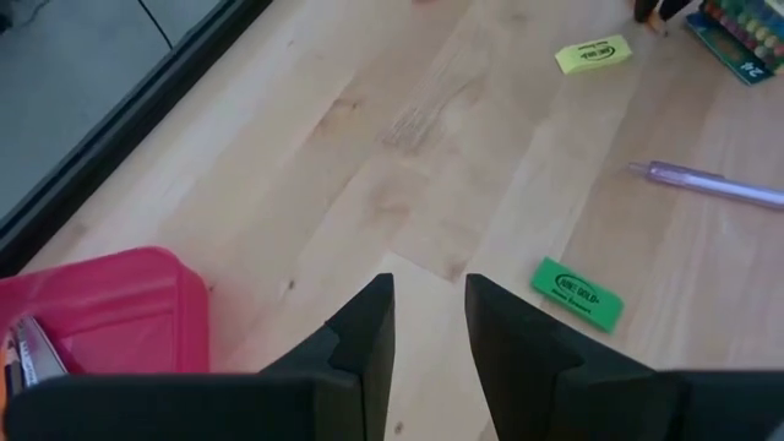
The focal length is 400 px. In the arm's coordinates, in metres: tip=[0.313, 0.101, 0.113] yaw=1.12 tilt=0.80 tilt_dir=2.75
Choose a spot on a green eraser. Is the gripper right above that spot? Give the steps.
Green eraser: at (576, 292)
Going straight down, the gripper lands at: (428, 354)
Error right in the picture: about 0.082 m
Error up in the picture: about 0.031 m
Picture right, in the arm's axes = (cos(yaw), sin(yaw)) = (cos(1.12), sin(1.12)) = (0.436, 0.900)
Picture up, in the arm's axes = (-sin(yaw), cos(yaw)) = (-0.900, 0.436)
Move = error right * picture right + error up * picture up = 0.082 * (0.436, 0.900) + 0.031 * (-0.900, 0.436) = (0.008, 0.087) m
Target = tip + move = (0.313, 0.101) + (0.008, 0.087) = (0.321, 0.188) m
Distance to move = sqrt(0.008^2 + 0.087^2) = 0.087 m
Lined up (within 0.02 m)? 0.087 >= 0.02, so no
